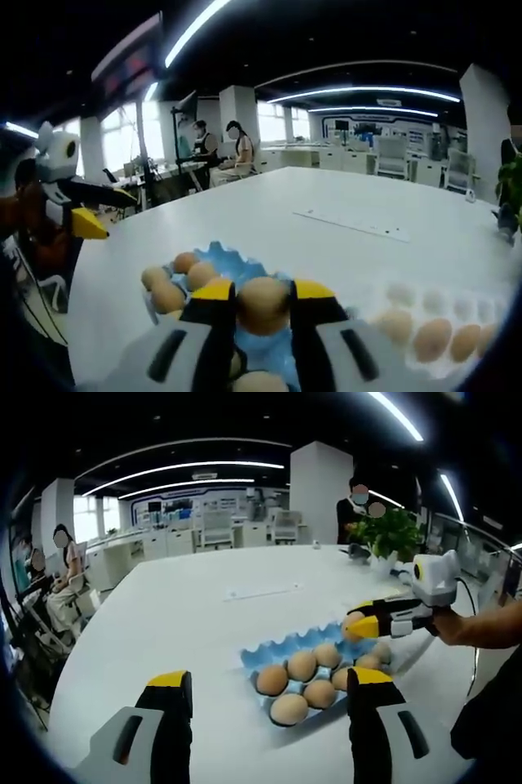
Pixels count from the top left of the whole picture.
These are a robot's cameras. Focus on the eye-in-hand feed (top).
**Question:** Camera distance of point 328,107, in mm? Just the number.
**Answer:** 5586

**Question:** Camera distance of the brown egg @ 263,304, in mm? Just the number.
**Answer:** 89

**Question:** Camera distance of the blue egg tray @ 224,254, in mm? Just the number.
**Answer:** 247

**Question:** Camera distance of point 173,78, in mm? Just the number.
**Answer:** 2664

**Question:** Camera distance of point 248,269, in mm? Just the number.
**Answer:** 208

**Question:** Camera distance of point 403,214, in mm? Just the number.
**Answer:** 340

**Question:** From this vantage point, how far off is point 337,180, in mm? Just the number.
**Answer:** 693

